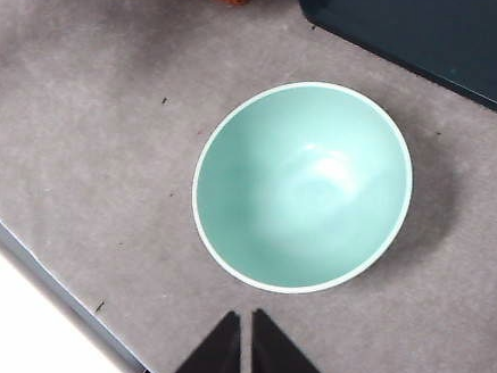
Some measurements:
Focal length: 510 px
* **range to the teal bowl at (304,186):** 33cm
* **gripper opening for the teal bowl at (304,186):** 12cm
